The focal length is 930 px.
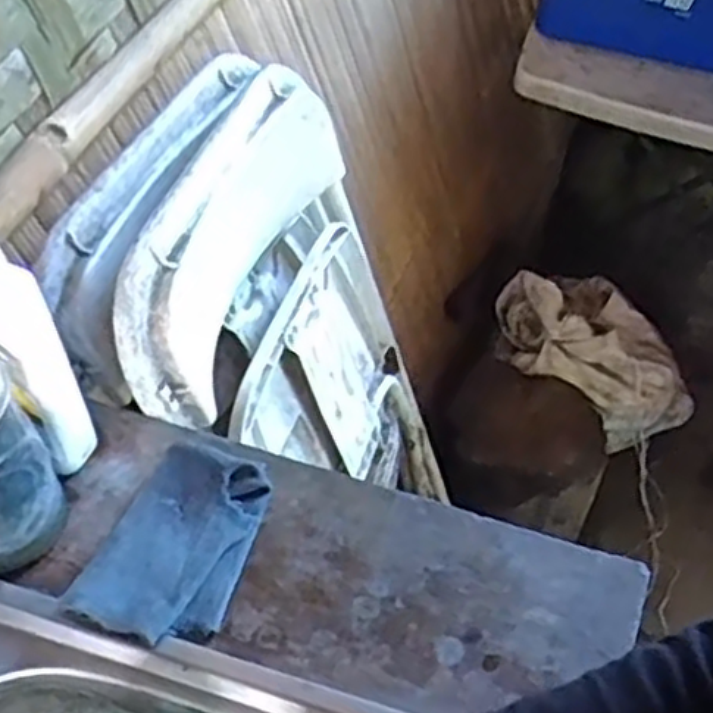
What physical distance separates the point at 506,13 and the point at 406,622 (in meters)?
1.432

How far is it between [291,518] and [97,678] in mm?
176

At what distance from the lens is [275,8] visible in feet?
3.940

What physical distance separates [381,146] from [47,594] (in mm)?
986

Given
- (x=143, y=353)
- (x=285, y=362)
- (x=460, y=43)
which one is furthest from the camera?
(x=460, y=43)

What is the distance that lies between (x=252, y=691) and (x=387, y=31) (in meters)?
1.113

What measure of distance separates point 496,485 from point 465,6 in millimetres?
816

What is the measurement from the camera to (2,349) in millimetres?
647

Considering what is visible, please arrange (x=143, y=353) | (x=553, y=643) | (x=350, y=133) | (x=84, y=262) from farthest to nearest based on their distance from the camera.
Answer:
(x=350, y=133), (x=84, y=262), (x=143, y=353), (x=553, y=643)

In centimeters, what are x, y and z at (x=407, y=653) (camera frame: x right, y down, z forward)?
(3.5, 20.5, 62.3)

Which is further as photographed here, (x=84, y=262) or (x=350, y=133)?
(x=350, y=133)

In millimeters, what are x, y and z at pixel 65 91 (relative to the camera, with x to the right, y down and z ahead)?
(-261, -236, 901)

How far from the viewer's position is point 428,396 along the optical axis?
151.7 centimetres

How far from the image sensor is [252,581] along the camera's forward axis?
0.669 meters

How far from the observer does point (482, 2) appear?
1.698m

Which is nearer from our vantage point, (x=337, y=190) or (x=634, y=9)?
(x=337, y=190)

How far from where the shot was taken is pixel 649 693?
0.421 meters

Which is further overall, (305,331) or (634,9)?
(634,9)

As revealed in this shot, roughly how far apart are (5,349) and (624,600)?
0.459 meters

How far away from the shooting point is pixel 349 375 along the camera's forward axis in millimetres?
1084

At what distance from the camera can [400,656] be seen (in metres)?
0.623

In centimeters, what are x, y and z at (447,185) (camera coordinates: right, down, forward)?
(16.3, -29.7, 167.4)

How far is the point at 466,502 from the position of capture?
1.470m
